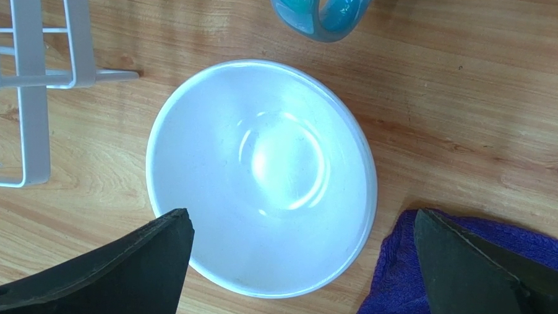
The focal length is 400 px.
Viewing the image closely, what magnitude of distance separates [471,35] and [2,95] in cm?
32.1

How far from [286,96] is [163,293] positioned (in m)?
0.12

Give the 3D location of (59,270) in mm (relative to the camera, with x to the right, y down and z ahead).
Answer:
(-49, 26, 91)

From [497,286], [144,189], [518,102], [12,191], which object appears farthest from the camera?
[12,191]

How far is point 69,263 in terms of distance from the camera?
97 millimetres

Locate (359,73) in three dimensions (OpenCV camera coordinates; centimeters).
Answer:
(4.5, -4.6, 21.9)

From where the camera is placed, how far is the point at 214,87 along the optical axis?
0.20 meters

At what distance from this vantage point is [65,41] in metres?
0.28

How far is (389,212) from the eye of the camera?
0.23 m

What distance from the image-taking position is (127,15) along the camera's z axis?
0.26m

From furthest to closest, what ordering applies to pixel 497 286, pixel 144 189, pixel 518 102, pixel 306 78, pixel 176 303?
pixel 144 189 → pixel 518 102 → pixel 306 78 → pixel 176 303 → pixel 497 286

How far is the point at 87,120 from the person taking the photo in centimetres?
28.6

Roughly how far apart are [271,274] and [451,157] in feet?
0.38

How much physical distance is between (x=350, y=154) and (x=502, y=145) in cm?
8.5

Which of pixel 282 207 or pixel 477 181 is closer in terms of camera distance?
pixel 477 181

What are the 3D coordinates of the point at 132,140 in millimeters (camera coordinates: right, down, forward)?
(-98, -11, 277)

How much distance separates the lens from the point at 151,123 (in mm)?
269

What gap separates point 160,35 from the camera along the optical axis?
25.4cm

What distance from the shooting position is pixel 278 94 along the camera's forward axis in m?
0.21

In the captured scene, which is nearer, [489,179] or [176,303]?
[176,303]

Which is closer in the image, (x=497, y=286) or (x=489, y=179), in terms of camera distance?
(x=497, y=286)

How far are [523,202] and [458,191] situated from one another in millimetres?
34

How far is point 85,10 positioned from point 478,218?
235mm
